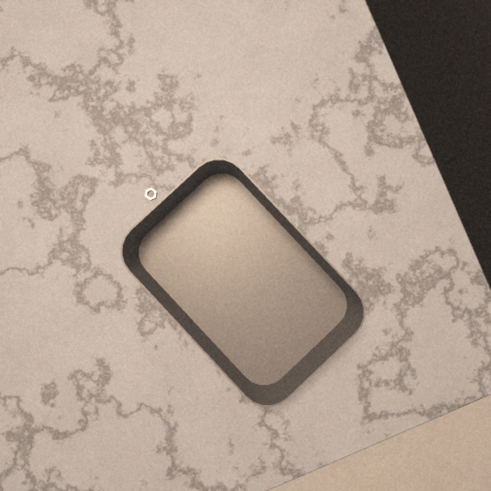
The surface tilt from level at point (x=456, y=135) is 90°.
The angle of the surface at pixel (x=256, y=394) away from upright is 0°.
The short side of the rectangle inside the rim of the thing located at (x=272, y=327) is 156 mm.
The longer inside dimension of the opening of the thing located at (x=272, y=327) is 236 mm.
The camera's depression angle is 88°.
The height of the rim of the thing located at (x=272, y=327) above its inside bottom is 72 mm.
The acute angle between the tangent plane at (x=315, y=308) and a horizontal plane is 0°.
